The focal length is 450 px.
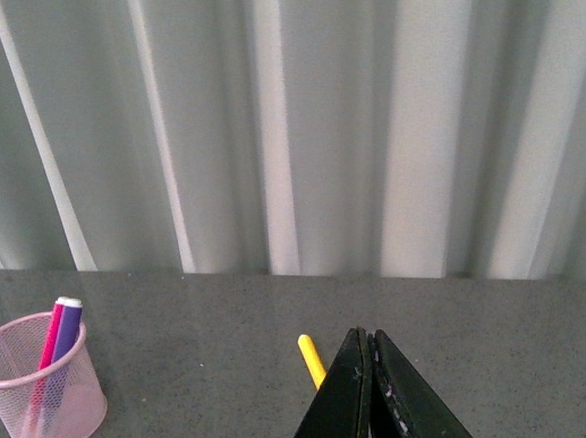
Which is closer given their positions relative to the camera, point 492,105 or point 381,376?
point 381,376

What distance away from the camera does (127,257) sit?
2.329 ft

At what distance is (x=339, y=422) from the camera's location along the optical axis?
0.068 m

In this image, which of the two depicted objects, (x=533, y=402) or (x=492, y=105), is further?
(x=492, y=105)

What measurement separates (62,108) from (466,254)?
1.907ft

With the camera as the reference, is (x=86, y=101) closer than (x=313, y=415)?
No

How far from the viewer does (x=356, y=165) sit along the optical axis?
0.615 metres

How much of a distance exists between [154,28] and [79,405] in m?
0.393

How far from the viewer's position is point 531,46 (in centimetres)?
50.5

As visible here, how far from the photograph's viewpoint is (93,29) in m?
0.568

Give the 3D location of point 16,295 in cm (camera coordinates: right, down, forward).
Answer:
(-38.5, 10.8, 64.3)

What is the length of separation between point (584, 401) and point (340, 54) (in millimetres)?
454

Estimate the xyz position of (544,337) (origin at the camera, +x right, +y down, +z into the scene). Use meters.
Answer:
(0.297, 0.140, 0.507)

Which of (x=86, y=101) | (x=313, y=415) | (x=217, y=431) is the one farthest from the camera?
(x=86, y=101)

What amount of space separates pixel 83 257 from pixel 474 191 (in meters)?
0.570

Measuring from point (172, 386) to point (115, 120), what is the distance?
0.362m

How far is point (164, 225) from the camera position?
0.696 metres

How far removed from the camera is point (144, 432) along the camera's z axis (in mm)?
420

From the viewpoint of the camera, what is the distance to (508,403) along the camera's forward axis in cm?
42.3

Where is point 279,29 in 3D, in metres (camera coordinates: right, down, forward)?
(-0.014, -0.203, 0.496)

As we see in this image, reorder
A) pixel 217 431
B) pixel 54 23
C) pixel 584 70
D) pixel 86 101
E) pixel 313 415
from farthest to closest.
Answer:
pixel 86 101 → pixel 54 23 → pixel 584 70 → pixel 217 431 → pixel 313 415

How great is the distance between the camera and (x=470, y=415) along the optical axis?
41.3cm

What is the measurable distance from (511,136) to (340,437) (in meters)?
0.575
